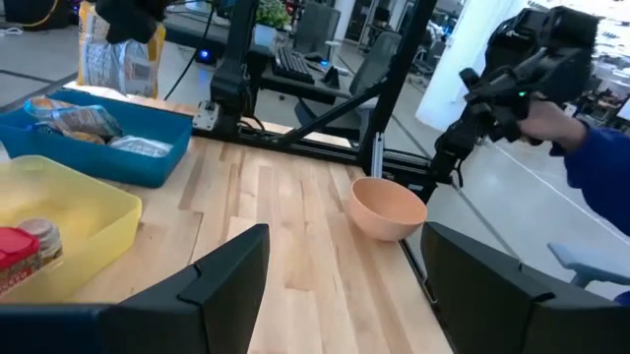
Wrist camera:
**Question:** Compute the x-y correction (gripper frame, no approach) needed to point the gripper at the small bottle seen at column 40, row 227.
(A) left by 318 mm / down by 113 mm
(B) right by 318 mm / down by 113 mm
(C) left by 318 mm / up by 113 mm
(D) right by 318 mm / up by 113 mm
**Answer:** (A)

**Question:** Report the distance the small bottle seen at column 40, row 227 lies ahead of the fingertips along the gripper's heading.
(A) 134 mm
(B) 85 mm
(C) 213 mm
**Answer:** (C)

